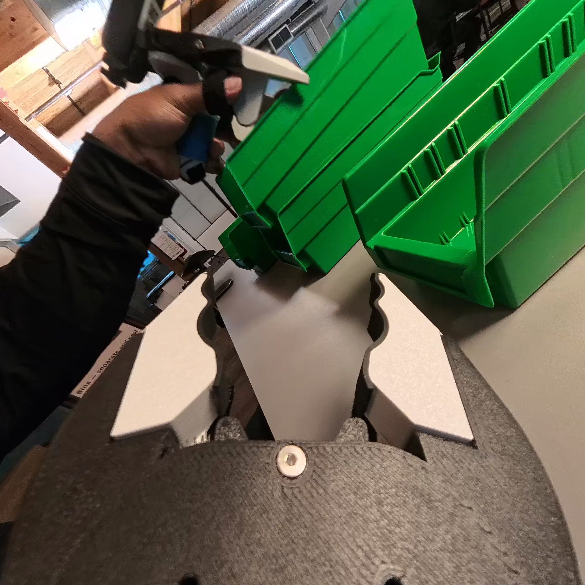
what is distance of the point at (573, 461) to the camera
Answer:
roughly 91 millimetres
what is distance of the point at (304, 283) to the camera
Answer:
roughly 342 millimetres
what is distance of the point at (295, 391) to the camera
Answer:
roughly 210 millimetres
what is distance of the point at (64, 183) to the camera
Answer:
roughly 242 millimetres
what is distance of the point at (345, 315) to the camera
Answer:
roughly 236 millimetres
what is distance of the point at (165, 52) to the camera
Answer:
roughly 226 millimetres
Tell me how far into the scene the point at (273, 341) sits, measured from the camera.
Answer:
roughly 289 millimetres
